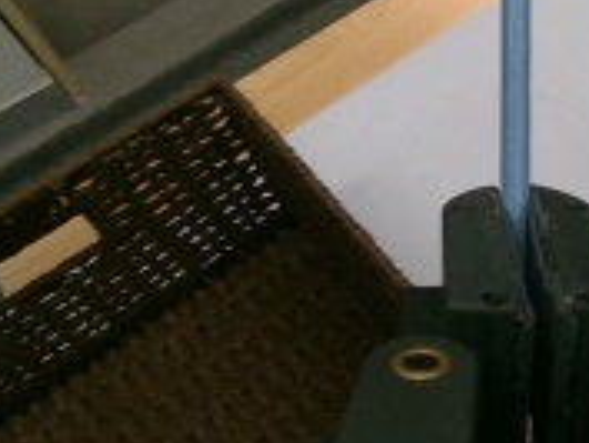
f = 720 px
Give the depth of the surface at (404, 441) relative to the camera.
6.1 cm
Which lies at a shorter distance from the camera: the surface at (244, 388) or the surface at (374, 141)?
The surface at (244, 388)
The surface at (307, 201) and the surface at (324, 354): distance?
9.4 cm
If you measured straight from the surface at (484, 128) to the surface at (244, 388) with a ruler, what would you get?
21.3 cm
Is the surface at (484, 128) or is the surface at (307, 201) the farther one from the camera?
The surface at (484, 128)
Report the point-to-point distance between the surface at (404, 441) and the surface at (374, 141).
41.6 cm
